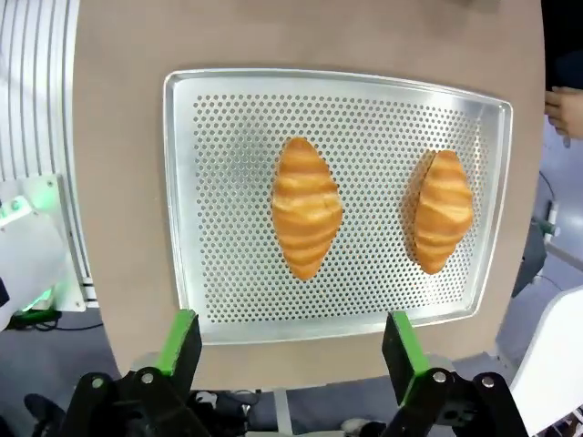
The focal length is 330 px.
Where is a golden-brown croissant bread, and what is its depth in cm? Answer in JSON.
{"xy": [306, 207], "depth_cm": 30.2}
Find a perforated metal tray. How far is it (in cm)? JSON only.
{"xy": [373, 127], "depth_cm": 33.2}
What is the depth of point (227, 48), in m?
0.29
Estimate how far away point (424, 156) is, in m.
0.35
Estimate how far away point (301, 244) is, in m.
0.32
